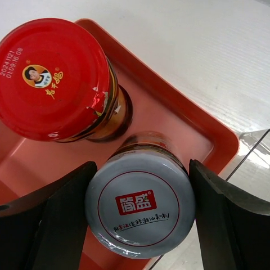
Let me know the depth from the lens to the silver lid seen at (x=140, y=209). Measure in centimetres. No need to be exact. 11 cm
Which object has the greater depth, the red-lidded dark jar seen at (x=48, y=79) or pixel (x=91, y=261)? Pixel (x=91, y=261)
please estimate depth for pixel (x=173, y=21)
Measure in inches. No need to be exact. 10 in
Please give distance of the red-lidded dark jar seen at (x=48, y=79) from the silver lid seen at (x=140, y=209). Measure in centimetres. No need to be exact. 8 cm
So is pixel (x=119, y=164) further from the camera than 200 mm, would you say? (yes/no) No
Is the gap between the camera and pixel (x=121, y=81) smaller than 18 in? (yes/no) Yes
